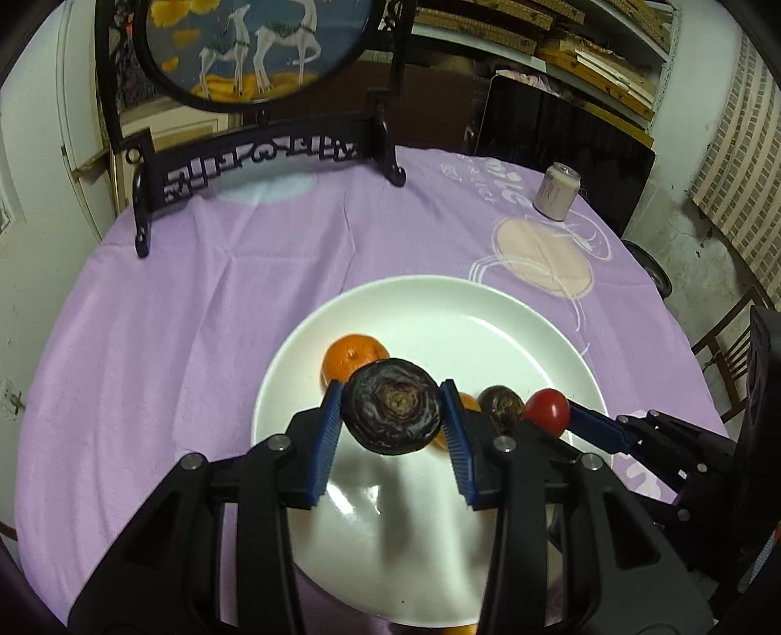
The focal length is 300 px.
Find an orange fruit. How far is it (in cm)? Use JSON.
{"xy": [354, 351], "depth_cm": 18.5}
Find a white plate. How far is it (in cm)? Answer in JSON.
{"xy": [391, 541], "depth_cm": 14.3}
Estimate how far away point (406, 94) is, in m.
0.86
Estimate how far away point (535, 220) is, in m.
0.42
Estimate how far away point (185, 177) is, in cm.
30.3
